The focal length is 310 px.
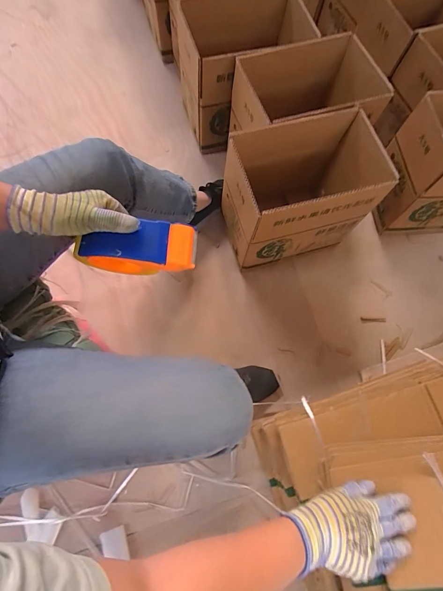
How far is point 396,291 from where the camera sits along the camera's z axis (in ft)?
2.944

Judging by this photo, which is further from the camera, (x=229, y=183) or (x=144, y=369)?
(x=229, y=183)

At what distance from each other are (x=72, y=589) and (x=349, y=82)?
3.354 feet

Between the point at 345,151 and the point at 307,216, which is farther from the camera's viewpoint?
the point at 345,151

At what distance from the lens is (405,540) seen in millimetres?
408

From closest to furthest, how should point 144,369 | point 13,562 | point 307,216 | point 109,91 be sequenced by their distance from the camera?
point 13,562 < point 144,369 < point 307,216 < point 109,91

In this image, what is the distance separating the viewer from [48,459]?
33.4cm

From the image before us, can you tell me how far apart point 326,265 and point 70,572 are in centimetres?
84.4

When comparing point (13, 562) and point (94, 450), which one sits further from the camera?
point (94, 450)

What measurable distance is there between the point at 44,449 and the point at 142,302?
0.564 metres

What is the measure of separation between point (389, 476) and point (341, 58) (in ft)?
2.887

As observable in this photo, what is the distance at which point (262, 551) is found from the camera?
0.328m

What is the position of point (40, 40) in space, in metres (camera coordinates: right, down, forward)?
(-0.777, -1.095, 1.327)

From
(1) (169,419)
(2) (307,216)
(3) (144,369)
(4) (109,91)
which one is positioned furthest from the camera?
(4) (109,91)

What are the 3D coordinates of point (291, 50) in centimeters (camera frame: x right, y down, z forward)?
(16.8, -59.3, 74.7)

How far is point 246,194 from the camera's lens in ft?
2.105

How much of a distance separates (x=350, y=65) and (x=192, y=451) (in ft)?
2.975

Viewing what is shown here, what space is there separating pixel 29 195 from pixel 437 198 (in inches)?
33.74

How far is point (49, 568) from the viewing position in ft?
0.662

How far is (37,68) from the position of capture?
4.125 ft

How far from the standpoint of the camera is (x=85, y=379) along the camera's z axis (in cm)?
35.7

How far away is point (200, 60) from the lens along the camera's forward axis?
80.2 centimetres

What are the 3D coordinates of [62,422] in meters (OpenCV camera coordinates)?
(-0.171, 0.137, 0.332)
